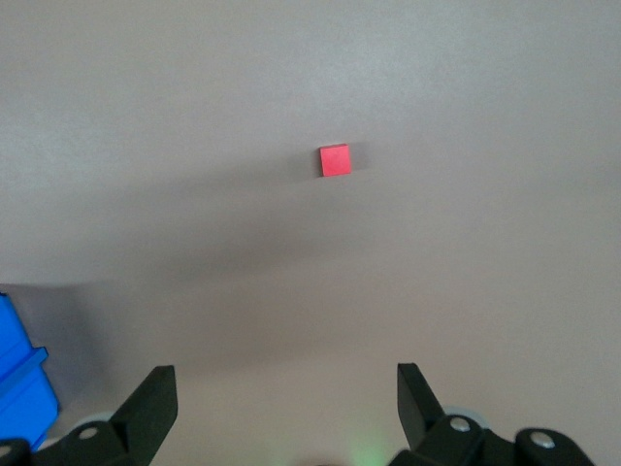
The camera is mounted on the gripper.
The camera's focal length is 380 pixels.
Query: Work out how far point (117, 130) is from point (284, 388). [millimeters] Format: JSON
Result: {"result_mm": 459}
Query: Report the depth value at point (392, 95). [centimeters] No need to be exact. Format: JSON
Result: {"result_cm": 48}
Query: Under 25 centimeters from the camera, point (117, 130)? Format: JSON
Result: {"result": false}
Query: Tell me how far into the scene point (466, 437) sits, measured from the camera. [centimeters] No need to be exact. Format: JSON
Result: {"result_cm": 10}
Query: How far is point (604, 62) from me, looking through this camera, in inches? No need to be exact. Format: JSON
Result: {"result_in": 18}
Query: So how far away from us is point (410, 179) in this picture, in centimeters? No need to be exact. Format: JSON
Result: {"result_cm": 51}
